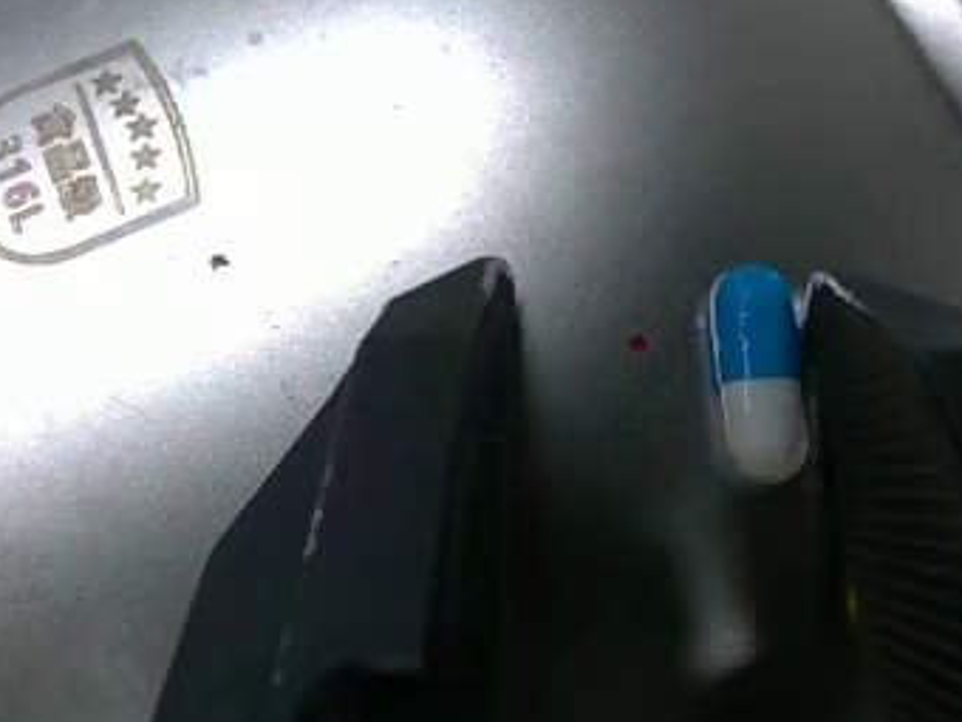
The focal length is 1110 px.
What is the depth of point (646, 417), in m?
0.105
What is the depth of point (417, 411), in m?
0.073
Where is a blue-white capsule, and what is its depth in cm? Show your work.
Location: (754, 329)
Edge pixels: (747, 264), (766, 481)
Apparent size = √((766 − 747)² + (481 − 264)²) = 218 px
Real size ≈ 2.0 cm
Depth = focal length × real size ÷ apparent size = 1110 × 2.0 ÷ 218 = 10.2 cm
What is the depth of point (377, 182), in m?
0.112
